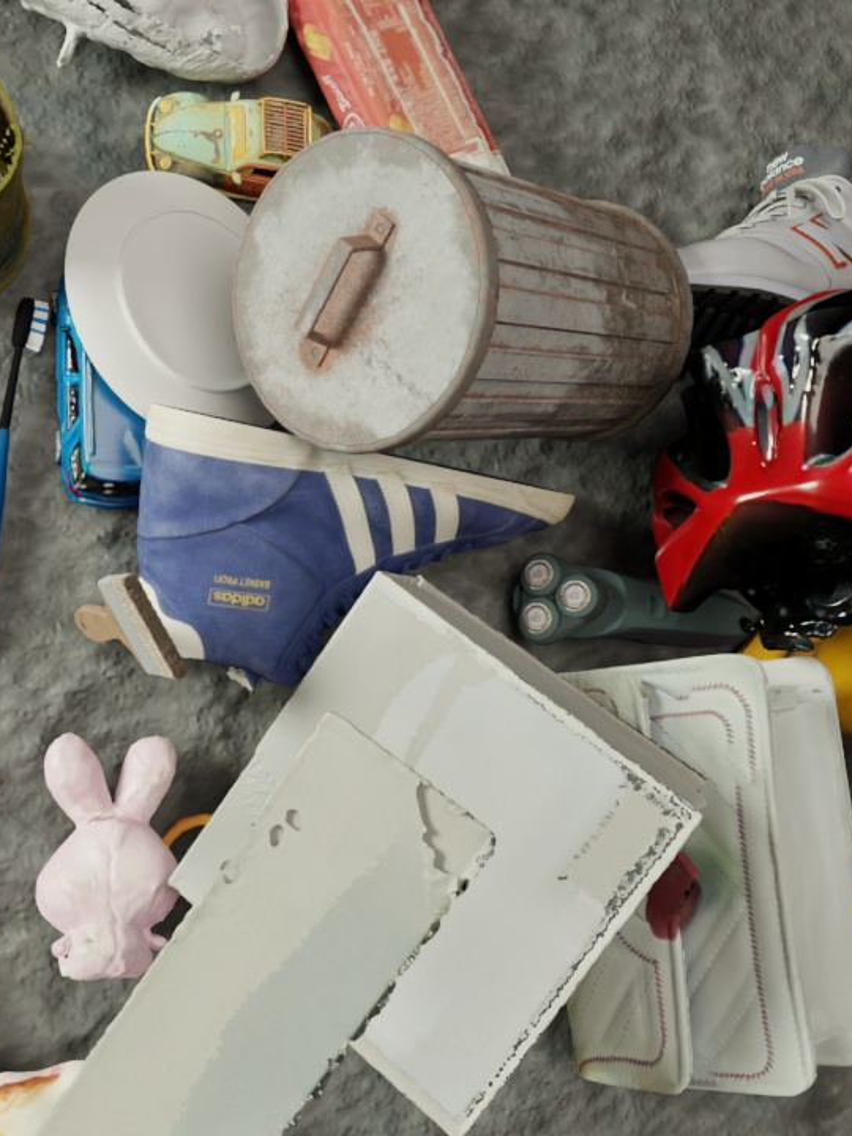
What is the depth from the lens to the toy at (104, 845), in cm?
64.9
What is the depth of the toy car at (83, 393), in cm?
68.1
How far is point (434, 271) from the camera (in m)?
0.588
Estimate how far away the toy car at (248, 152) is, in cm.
72.1
